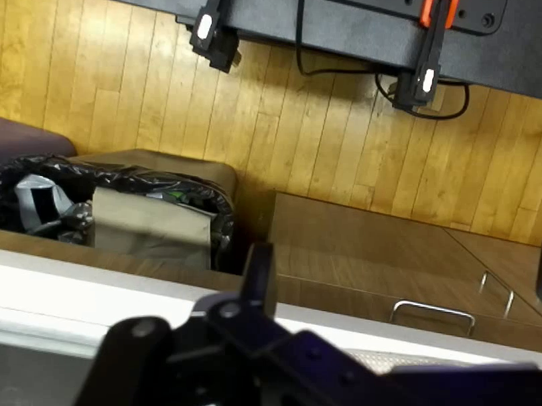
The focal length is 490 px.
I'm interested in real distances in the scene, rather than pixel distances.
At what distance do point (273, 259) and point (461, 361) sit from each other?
1.416 ft

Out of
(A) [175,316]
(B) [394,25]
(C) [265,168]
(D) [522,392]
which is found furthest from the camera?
(C) [265,168]

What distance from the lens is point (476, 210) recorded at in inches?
46.62

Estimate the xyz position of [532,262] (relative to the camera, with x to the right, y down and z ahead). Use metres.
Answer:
(0.549, 0.125, 0.988)

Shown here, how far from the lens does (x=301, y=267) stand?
696 mm

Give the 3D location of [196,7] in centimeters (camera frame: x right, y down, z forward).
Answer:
(-6.3, -17.0, 43.6)

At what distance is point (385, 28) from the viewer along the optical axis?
0.43m

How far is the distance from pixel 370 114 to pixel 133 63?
1.855 ft

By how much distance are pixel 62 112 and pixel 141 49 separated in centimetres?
24.4

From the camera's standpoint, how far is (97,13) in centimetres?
115.9

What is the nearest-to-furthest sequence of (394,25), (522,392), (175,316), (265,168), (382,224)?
(522,392)
(394,25)
(175,316)
(382,224)
(265,168)

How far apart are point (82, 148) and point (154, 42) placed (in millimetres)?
308

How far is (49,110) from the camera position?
3.992 ft

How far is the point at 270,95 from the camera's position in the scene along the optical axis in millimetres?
1174

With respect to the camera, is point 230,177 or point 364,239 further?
point 230,177

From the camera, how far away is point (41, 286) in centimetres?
52.4

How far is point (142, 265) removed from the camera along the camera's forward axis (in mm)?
601

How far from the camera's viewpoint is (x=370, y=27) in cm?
43.1

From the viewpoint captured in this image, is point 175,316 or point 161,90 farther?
point 161,90

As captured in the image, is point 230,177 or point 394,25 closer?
point 394,25

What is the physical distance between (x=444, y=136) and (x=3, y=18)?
1.05 metres

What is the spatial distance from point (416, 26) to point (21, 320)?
0.50 metres

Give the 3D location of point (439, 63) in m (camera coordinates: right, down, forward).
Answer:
(0.153, -0.127, 0.435)
